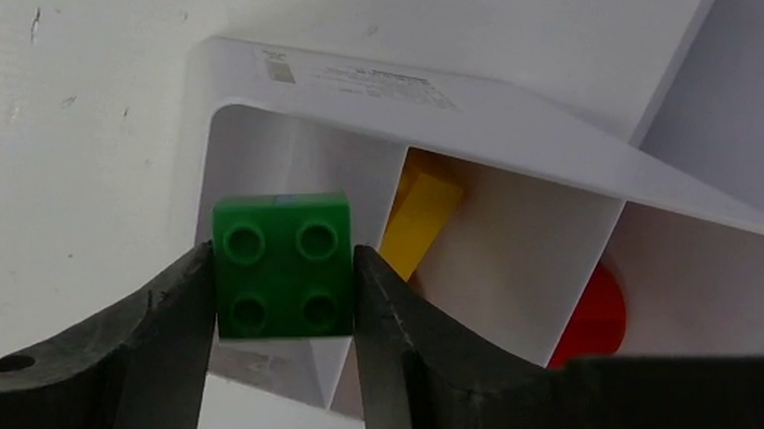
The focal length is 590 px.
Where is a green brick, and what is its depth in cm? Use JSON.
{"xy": [283, 246], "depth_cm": 13.0}
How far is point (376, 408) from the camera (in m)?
0.090
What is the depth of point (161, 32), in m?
0.209
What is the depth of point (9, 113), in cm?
20.9
